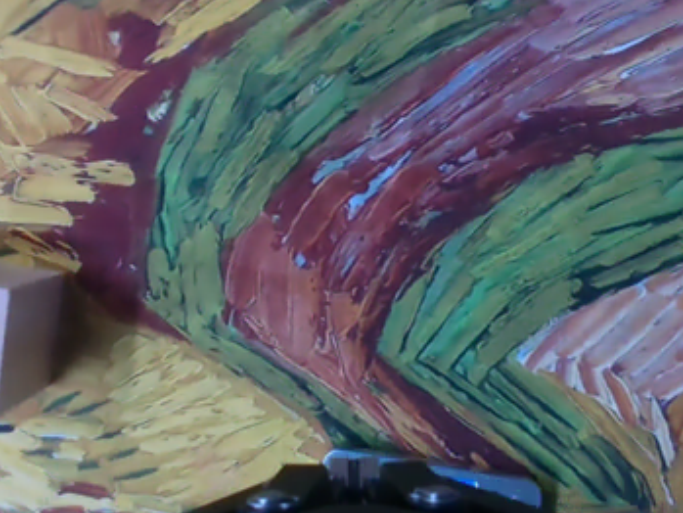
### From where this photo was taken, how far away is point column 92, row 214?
43.9 cm

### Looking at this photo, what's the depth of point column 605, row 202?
41.5 cm

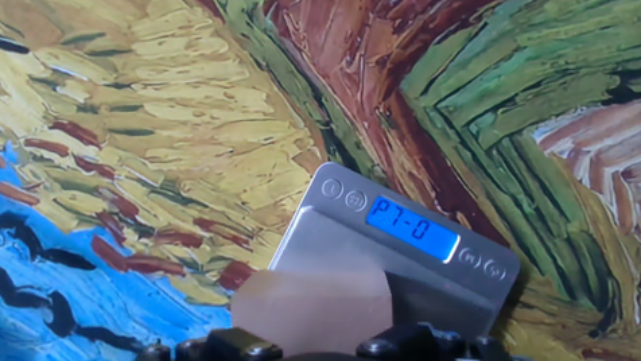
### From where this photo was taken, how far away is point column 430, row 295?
28.0 cm

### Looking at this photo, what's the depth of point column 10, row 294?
30.6 cm

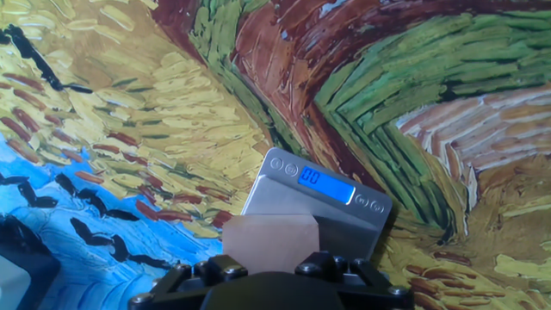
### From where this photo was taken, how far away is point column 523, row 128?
30.0 cm

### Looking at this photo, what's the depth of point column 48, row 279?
31.8 cm

